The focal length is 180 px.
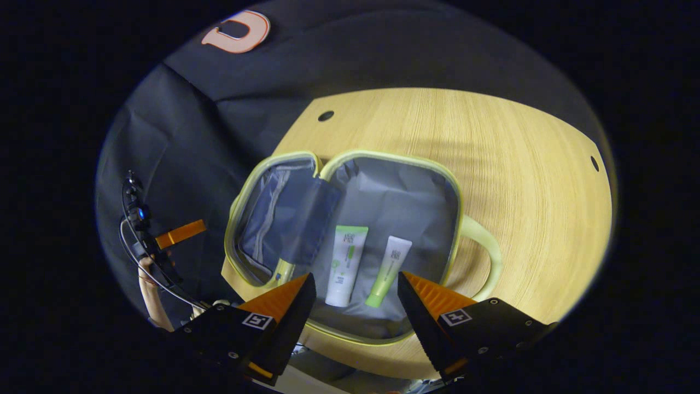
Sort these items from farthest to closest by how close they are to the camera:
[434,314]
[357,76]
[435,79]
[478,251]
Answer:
[357,76] → [435,79] → [478,251] → [434,314]

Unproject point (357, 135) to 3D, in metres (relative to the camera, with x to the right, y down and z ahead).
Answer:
(0.020, -0.186, 0.406)

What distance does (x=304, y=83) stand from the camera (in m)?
0.427

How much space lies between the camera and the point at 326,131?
1.528ft

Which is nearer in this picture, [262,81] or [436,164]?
[436,164]

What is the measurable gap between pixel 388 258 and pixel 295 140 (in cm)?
48.0

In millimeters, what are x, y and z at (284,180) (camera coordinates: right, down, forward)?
(-151, -56, 382)

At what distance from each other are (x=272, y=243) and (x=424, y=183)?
0.301 meters

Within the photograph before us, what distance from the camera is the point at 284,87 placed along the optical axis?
44.9cm

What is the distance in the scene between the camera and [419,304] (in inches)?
3.54

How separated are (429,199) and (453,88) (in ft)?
1.280

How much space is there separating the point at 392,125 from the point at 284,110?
0.460m

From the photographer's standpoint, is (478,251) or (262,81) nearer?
(478,251)

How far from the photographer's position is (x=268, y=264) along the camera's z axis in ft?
0.998

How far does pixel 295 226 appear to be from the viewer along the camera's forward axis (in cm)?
26.5

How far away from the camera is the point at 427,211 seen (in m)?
0.249

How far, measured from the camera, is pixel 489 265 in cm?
18.9

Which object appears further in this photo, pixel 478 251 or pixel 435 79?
pixel 435 79

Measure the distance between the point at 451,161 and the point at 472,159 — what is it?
0.044m

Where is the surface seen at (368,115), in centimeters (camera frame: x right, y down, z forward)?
(5.0, -26.6, 42.0)

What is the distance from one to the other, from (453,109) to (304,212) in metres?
0.425

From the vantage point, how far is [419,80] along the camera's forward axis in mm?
331

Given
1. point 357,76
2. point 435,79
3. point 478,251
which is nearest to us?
point 478,251
